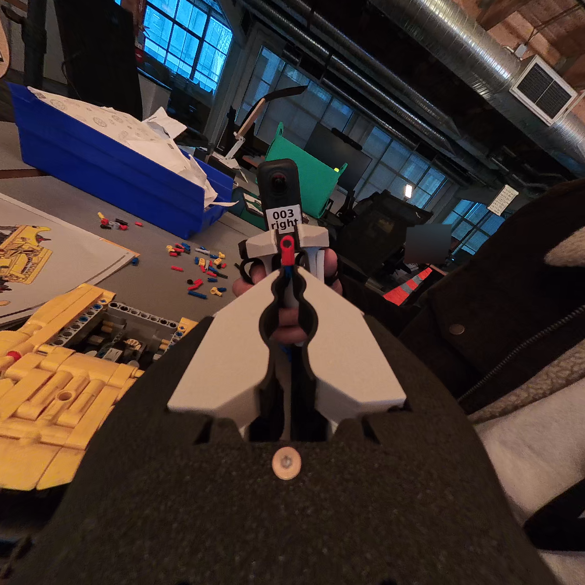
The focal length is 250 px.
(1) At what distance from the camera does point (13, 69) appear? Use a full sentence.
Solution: The distance between the lens and point (13, 69) is 286.4 centimetres.
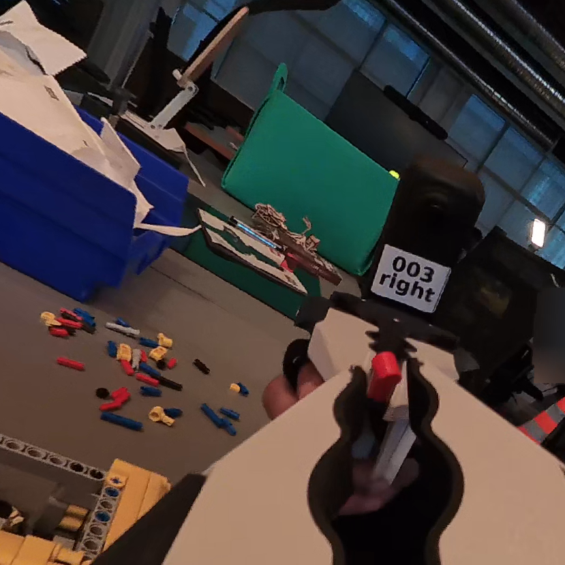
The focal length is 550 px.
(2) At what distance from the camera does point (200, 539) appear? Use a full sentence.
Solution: The distance between the lens and point (200, 539) is 7.9 centimetres.
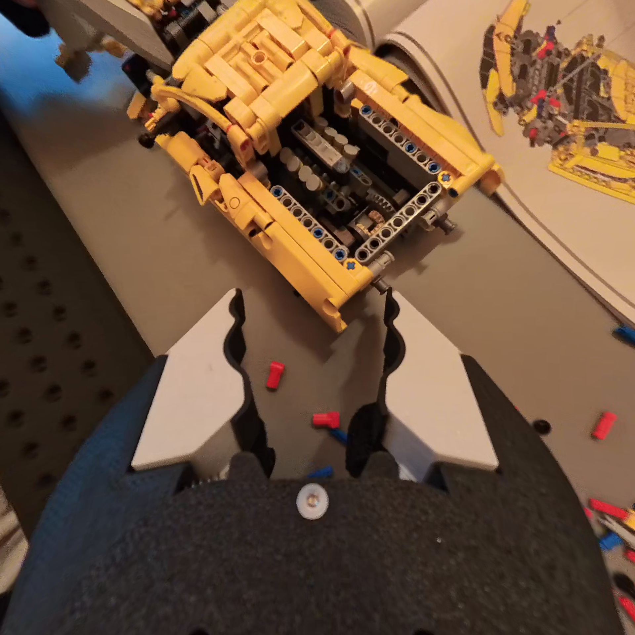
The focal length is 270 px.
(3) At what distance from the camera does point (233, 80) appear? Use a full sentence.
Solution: The distance between the lens and point (233, 80) is 12.3 centimetres.
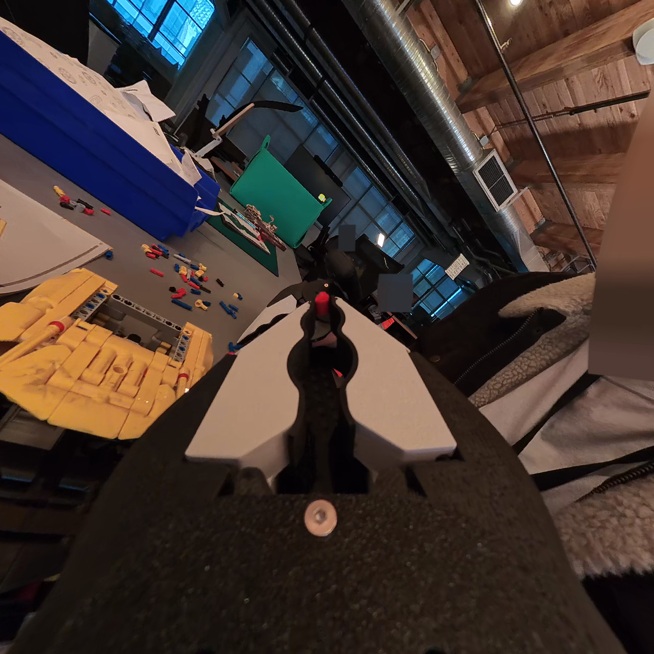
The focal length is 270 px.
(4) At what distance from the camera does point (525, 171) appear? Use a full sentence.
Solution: The distance between the lens and point (525, 171) is 379.9 centimetres.
